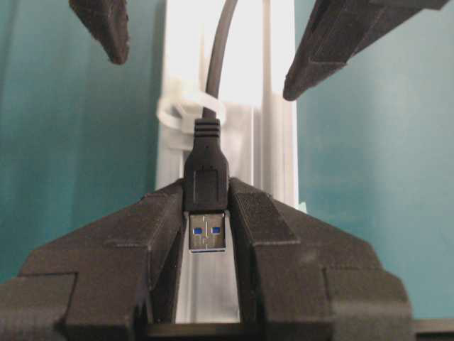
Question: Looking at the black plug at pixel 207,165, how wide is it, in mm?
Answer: 15 mm

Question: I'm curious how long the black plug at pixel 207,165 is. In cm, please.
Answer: 3.5 cm

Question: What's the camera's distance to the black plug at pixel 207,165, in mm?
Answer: 159 mm

